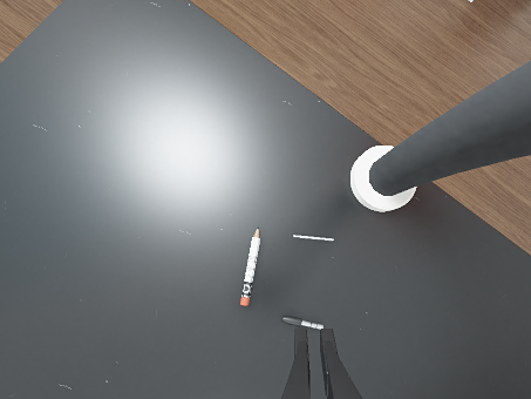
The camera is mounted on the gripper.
The Euclidean distance from the gripper fingertips to the driver bit is 23.1 cm.
Relative to the jaws and in their own frame, pixel [288, 342] is 1.5 cm to the left, 15.1 cm down and 17.2 cm forward.
To bring the tool in line with the pencil, nudge it left.
Viewed through the wrist-mounted camera, pixel [388, 343] is displaced vertically from the gripper's boresight by 16.2 cm down.
